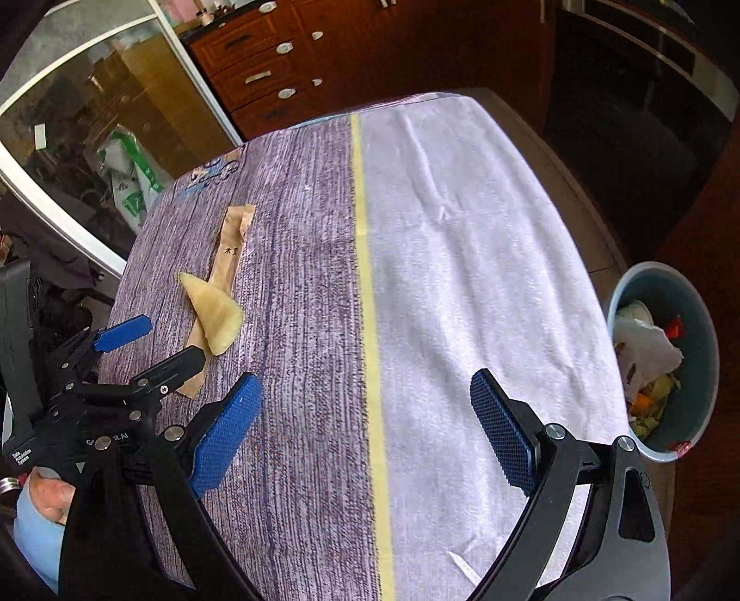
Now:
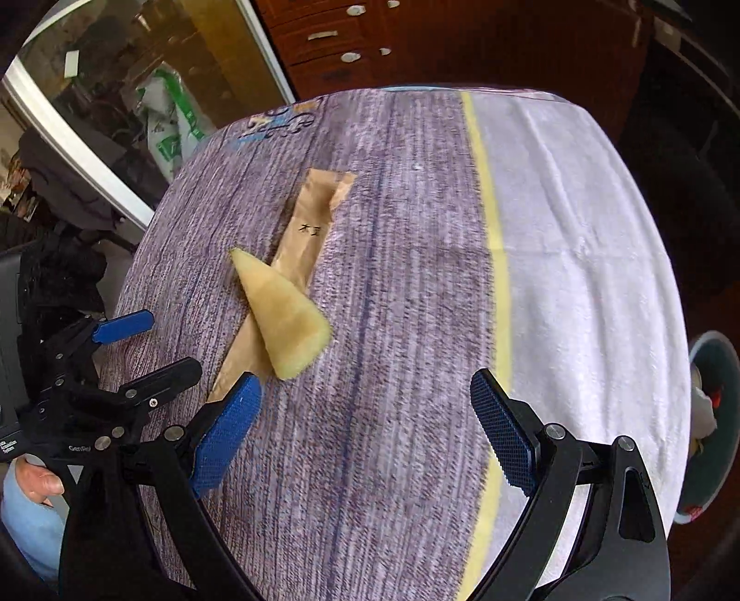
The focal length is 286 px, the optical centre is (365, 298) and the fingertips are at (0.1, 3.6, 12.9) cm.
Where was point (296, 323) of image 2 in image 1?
[222, 314]
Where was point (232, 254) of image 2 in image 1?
[181, 278]
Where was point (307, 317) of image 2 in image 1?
[229, 309]
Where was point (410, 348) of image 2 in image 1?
[300, 319]
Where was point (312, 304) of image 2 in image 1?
[234, 302]
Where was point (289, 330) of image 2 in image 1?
[218, 320]
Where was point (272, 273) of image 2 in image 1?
[207, 285]
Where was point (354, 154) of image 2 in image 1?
[262, 189]
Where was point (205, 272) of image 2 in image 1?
[167, 297]
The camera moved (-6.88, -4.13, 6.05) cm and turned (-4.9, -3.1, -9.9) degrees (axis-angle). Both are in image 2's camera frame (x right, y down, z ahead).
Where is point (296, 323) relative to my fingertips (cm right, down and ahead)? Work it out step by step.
Same point in image 1: (222, 314)
Lens distortion: small
Without the rotation = (222, 314) rotated by (4.9, 3.1, 9.9) degrees = (242, 267)
Disparity in y = 267 − 323 = -56 px
Pixels from centre = 267 − 298 = -31 px
Depth = (focal length × move down − pixels from centre × move ahead) / disparity = (286 × (-4.13) − (-31) × 6.05) / (-56) = (-1181.18 − (-187.55)) / (-56) = -993.63 / (-56) = 17.7 cm
Right of the camera = (x − centre x) × depth / focal length = (296 − 365) × 17.7 / 286 = -4.3 cm
Down from the camera = (y − centre y) × depth / focal length = (323 − 298) × 17.7 / 286 = 1.5 cm
Offset = (right, down, depth) − fingertips = (-4.3, 1.5, 17.7) − (0.1, 3.6, 12.9) = (-4.4, -2.1, 4.8) cm
If I closed now, would that point be between the fingertips? no
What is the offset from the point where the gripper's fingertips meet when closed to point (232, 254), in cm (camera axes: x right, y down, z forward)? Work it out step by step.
Same point in image 1: (181, 278)
Lens distortion: too large to triangulate
Depth by eye ≈ 19.2 cm
Right of the camera ≈ -9.7 cm
Down from the camera ≈ -3.2 cm
Offset = (right, down, depth) − fingertips = (-9.7, -3.2, 19.2) − (0.1, 3.6, 12.9) = (-9.8, -6.8, 6.3) cm
If I closed now, would that point be between the fingertips? no
